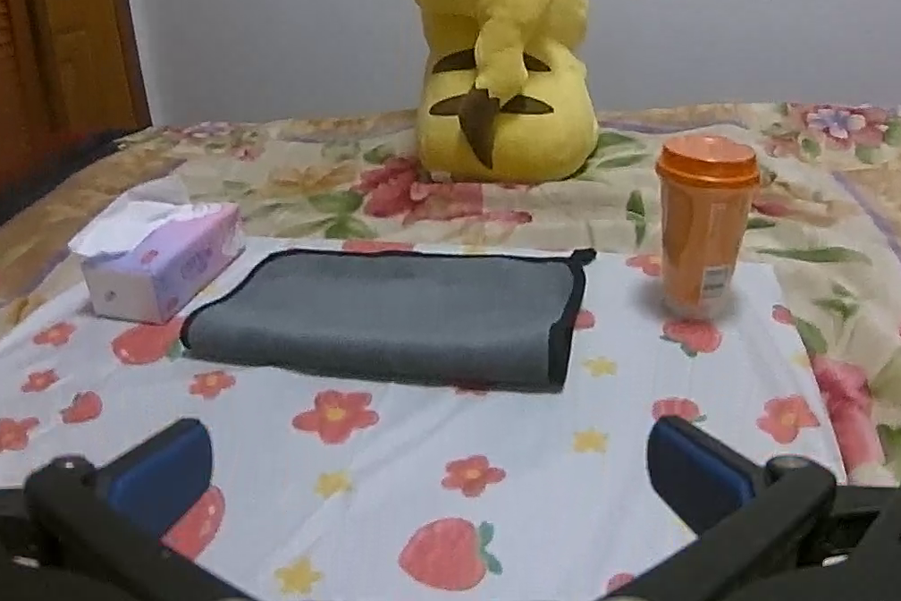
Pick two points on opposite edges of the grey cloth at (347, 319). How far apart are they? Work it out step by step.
Real size ≈ 30.5 cm
Opposite edges: (187, 319), (573, 320)
Apparent size = √((573 − 187)² + (320 − 319)²) = 386 px
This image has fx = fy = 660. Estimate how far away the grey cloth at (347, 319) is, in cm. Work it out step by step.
Distance from the camera = focal length × real size ÷ apparent size = 660 × 30.5 ÷ 386 = 52.2 cm
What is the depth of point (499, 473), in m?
0.374
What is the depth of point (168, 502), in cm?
10.6
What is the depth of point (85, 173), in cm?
94.5
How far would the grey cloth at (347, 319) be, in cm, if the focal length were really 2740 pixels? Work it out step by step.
Distance from the camera = focal length × real size ÷ apparent size = 2740 × 30.5 ÷ 386 = 216.5 cm
